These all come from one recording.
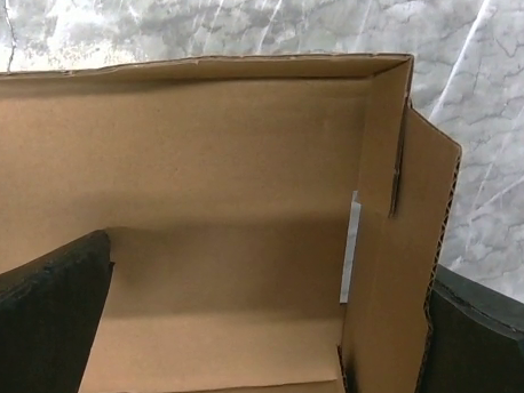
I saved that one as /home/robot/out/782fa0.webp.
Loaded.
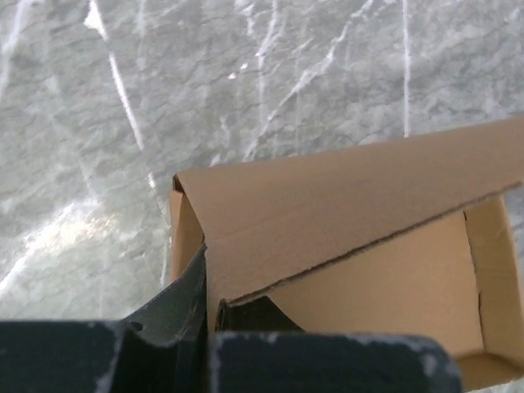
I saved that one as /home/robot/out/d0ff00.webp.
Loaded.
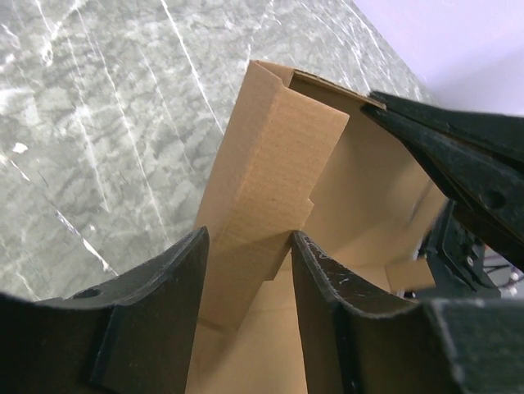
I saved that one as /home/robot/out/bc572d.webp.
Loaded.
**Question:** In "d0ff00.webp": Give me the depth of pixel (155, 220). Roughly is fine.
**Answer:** ~236 mm

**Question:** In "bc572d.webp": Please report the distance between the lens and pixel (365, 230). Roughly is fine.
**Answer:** ~236 mm

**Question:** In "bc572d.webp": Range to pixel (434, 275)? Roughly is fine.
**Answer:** ~340 mm

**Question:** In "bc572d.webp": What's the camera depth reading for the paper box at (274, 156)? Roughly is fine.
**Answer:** ~129 mm

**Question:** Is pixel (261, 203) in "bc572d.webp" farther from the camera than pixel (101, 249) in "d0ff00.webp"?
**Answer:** Nope

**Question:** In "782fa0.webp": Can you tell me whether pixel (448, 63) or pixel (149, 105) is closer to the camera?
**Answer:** Pixel (149, 105)

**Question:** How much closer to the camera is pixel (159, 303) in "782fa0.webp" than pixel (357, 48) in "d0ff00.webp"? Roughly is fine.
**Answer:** 115 mm

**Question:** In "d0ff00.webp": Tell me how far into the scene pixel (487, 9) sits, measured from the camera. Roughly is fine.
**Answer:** ~314 mm

